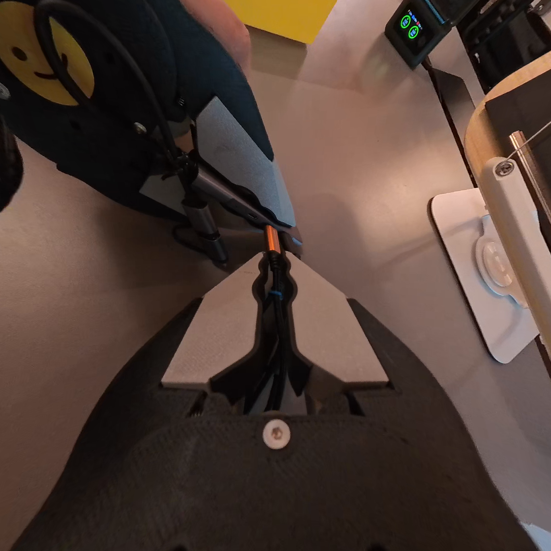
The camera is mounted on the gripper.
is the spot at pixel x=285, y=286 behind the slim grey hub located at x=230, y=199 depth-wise No.
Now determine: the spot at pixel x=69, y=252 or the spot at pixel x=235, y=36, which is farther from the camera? The spot at pixel x=69, y=252.
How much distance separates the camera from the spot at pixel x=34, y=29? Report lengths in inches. Approx. 3 inches.
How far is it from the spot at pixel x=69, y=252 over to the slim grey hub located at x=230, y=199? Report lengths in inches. Approx. 4 inches.
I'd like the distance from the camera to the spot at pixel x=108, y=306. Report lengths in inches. Approx. 6 inches.
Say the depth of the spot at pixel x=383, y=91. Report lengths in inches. Approx. 13 inches.
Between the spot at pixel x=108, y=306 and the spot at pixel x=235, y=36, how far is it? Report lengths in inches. Approx. 6 inches.
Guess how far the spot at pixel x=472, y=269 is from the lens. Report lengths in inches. Approx. 12 inches.
